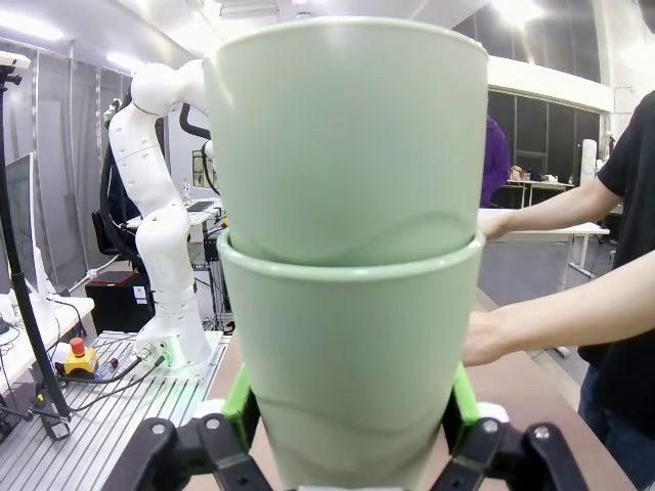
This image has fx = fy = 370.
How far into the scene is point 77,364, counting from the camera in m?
about 0.749 m
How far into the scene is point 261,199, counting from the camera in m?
about 0.070 m
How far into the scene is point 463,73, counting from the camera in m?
about 0.061 m
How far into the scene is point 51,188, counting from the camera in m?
about 2.769 m
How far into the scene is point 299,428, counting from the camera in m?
about 0.091 m
